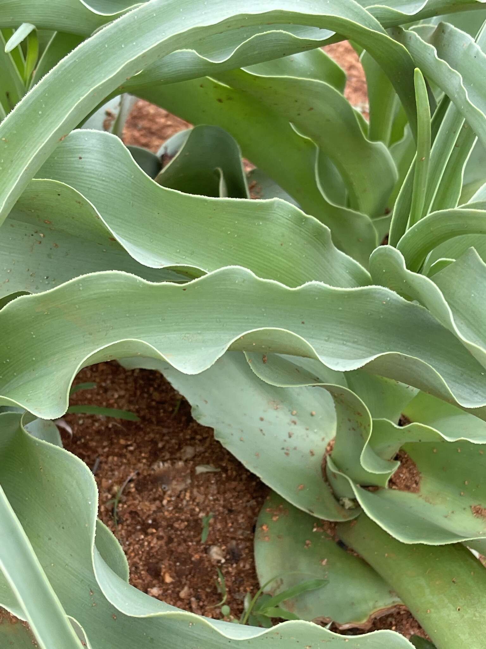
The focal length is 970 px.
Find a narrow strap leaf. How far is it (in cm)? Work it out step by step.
Position in the image: (420, 149)
Opposite edges: (413, 224), (419, 70)
Size in pixels = sqrt((419 - 413)**2 + (224 - 70)**2) = 154 px
Actual size ~ 9.8 cm
Distance from the camera = focal length * actual size / size in pixels = 970 * 9.8 / 154 = 61.7 cm
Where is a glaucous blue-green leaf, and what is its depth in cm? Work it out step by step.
Position in the image: (197, 224)
Opposite edges: (41, 169), (368, 281)
Size in pixels = sqrt((368 - 41)**2 + (281 - 169)**2) = 346 px
Actual size ~ 22.3 cm
Distance from the camera = focal length * actual size / size in pixels = 970 * 22.3 / 346 = 62.5 cm
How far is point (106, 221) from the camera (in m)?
0.621
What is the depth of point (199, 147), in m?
0.795
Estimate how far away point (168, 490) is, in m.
0.820
